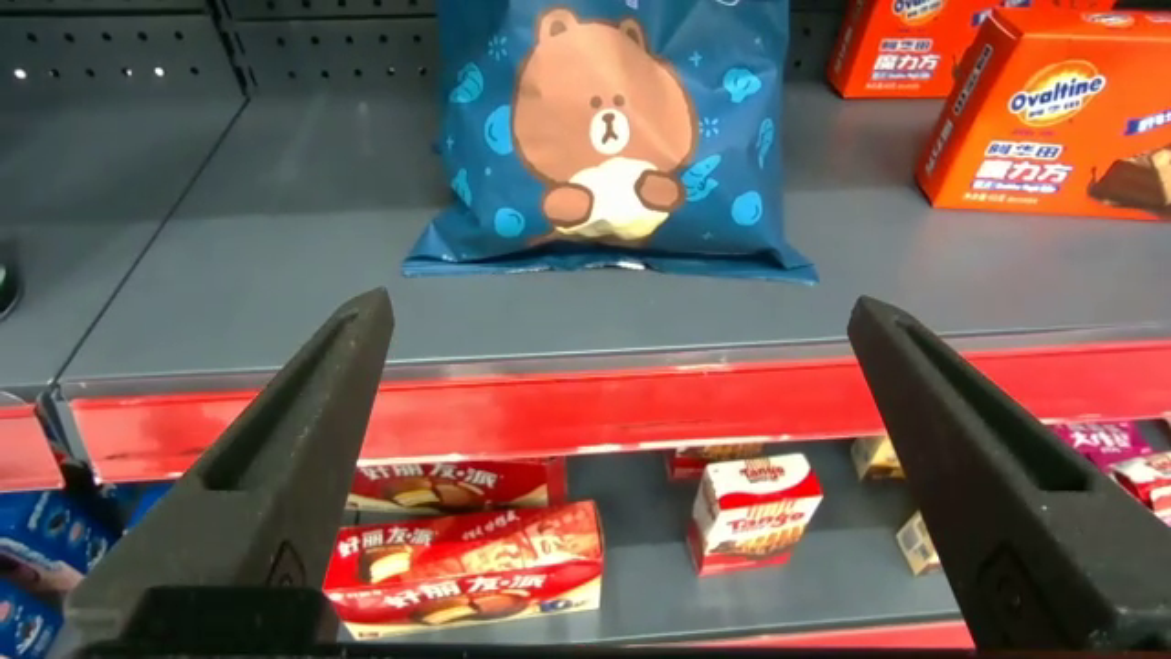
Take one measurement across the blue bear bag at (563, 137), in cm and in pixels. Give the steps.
Actual size: about 15.7 cm
Opposite edges: (441, 136), (780, 140)
Size in the image = sqrt((780 - 441)^2 + (140 - 136)^2) = 339 px
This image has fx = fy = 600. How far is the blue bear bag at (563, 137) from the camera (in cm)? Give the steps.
Depth = focal length * actual size / size in the image = 600 * 15.7 / 339 = 27.8 cm
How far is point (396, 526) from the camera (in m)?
0.512
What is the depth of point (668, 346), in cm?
26.6
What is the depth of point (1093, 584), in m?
0.065
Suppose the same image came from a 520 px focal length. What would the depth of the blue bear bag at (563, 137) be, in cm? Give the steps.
Depth = focal length * actual size / size in the image = 520 * 15.7 / 339 = 24.1 cm
